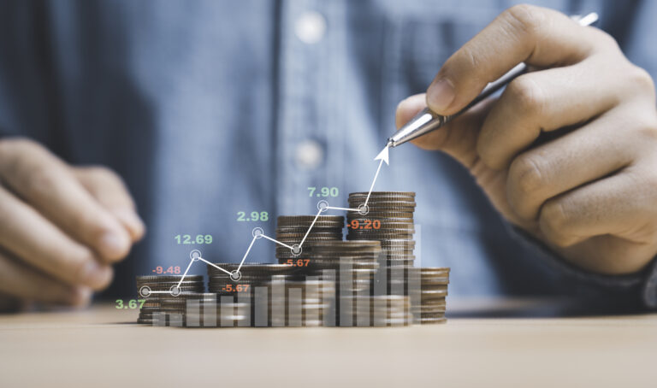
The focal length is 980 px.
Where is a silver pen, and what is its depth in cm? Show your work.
Pixel: (439, 121)
Opposite edges: (387, 147), (596, 19)
Size in pixels = sqrt((596 - 387)**2 + (147 - 19)**2) = 245 px
Physical size ~ 9.8 cm
Distance = focal length * physical size / size in pixels = 980 * 9.8 / 245 = 39.2 cm
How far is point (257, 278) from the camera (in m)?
0.349
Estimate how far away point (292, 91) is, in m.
0.556
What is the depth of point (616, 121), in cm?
39.7
